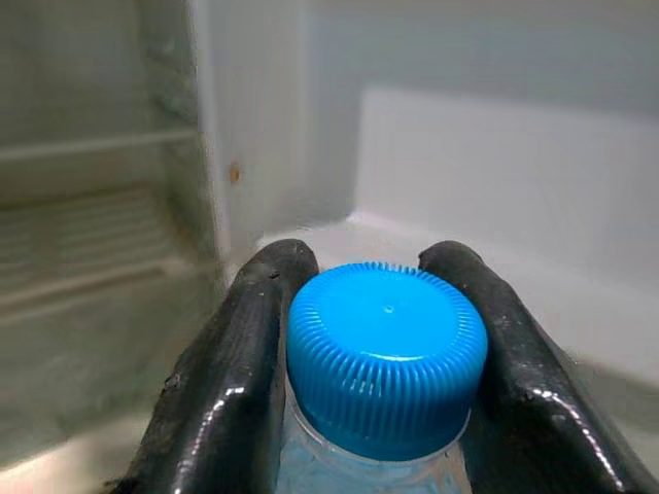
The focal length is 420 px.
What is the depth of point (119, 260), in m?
0.52
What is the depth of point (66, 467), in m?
0.55
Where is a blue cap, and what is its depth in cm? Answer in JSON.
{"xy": [387, 342], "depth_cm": 6.3}
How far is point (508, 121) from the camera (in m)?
0.25
